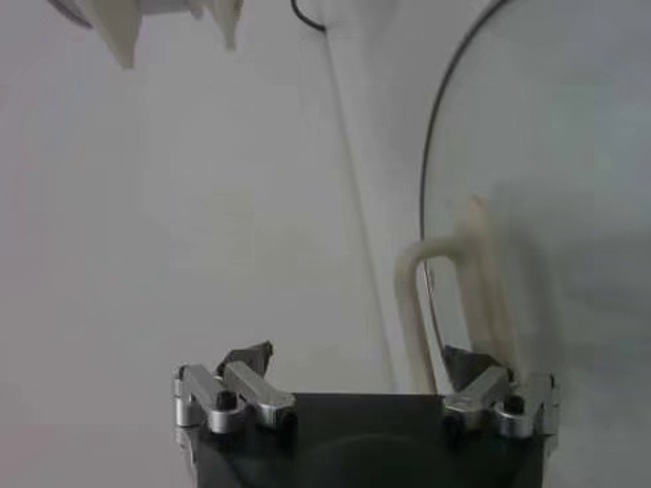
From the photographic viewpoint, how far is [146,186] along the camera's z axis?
526mm

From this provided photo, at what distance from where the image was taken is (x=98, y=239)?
51.5cm

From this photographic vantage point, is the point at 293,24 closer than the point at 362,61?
No

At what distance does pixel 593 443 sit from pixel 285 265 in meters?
0.378

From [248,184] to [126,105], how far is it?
175 mm

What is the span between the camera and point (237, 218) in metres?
0.532

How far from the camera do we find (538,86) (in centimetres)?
19.5

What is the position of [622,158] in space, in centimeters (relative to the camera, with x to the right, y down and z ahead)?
(11.3, -3.3, 16.1)

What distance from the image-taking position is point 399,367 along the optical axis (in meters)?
0.506

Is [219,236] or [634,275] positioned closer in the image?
[634,275]

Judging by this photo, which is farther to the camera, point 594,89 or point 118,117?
point 118,117

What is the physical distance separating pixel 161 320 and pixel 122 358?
6.0cm

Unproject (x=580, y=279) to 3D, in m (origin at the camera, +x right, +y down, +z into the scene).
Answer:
(0.117, 0.016, 0.195)

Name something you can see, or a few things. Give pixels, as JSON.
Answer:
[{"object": "handle", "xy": [409, 297]}]

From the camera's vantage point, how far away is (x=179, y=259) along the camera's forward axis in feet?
1.711

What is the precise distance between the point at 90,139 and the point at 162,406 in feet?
1.061

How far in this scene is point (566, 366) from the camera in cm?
21.6

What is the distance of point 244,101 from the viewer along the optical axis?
54.7 centimetres
